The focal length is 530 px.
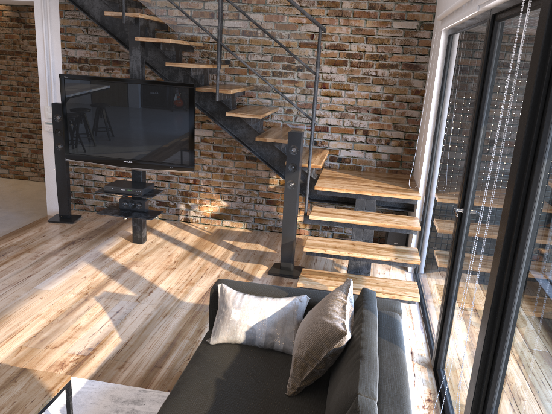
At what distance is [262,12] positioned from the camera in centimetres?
418

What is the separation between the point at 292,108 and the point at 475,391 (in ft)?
9.08

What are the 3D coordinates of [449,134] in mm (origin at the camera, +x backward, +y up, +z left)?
(-3705, 497, -1198)

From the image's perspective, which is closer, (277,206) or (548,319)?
(548,319)

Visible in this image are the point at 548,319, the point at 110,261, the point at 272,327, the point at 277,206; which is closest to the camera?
the point at 548,319

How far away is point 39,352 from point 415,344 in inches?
92.5

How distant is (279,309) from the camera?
2612 millimetres

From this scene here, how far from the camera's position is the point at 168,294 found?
4011mm

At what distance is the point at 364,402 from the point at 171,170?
331 centimetres

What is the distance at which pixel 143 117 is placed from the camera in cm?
457

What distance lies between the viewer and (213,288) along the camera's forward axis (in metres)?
2.79

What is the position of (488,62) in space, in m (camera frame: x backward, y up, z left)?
(-2.72, 0.73, -1.07)

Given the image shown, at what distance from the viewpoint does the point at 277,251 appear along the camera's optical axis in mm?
5080

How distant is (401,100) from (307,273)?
6.69 ft

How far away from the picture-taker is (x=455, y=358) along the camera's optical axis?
9.13 ft

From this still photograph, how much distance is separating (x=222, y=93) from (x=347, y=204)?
1.49m

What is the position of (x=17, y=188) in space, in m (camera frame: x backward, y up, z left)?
(-7.50, 0.26, 3.62)

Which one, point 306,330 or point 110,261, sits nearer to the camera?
point 306,330

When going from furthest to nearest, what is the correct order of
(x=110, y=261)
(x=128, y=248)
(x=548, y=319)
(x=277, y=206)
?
(x=277, y=206), (x=128, y=248), (x=110, y=261), (x=548, y=319)

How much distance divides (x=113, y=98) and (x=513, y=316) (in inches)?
146

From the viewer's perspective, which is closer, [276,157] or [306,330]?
[306,330]

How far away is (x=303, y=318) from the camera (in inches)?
100

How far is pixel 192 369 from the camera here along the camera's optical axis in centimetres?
243
